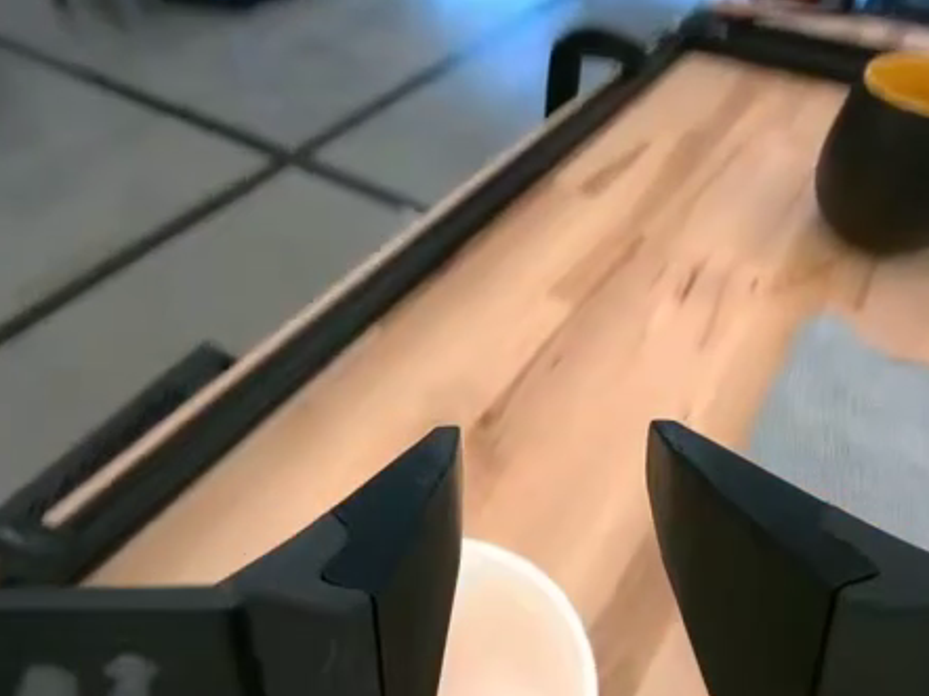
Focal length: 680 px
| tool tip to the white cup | 21 cm |
